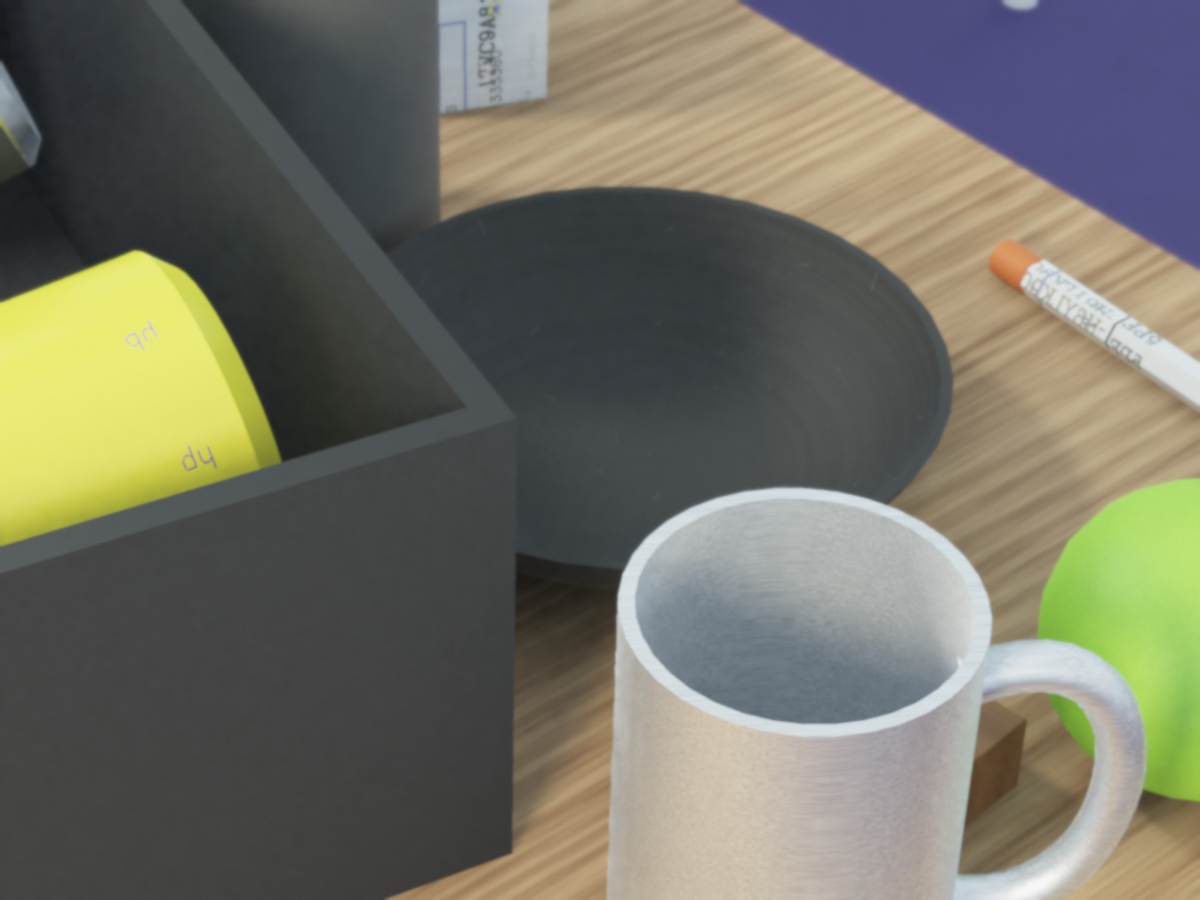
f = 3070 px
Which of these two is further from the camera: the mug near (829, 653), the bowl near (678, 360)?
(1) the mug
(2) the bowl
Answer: (2)
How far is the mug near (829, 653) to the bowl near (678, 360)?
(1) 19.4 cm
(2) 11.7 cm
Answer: (1)
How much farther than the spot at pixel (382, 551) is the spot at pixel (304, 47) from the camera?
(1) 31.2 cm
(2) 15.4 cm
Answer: (2)
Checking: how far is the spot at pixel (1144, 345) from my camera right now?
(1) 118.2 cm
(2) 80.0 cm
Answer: (2)
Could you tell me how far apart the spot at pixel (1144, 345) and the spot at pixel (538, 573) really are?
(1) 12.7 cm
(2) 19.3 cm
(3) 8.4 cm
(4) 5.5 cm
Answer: (2)
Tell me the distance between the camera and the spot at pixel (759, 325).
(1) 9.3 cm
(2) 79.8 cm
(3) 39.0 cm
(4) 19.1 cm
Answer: (2)
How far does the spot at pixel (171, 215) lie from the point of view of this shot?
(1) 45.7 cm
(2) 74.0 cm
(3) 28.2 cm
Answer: (2)
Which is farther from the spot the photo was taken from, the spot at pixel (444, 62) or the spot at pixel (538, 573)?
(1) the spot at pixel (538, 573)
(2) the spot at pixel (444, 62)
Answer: (2)
